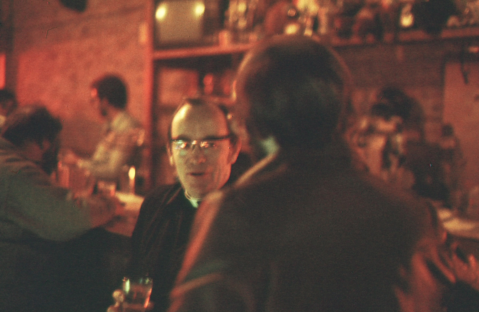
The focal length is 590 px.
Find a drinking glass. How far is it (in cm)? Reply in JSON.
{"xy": [136, 293], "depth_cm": 140.2}
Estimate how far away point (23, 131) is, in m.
1.820
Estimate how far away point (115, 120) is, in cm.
281.9
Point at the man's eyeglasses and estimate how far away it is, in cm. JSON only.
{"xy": [199, 143], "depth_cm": 153.0}
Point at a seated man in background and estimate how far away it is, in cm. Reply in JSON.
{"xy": [114, 132], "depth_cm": 279.5}
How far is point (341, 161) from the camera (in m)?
0.957
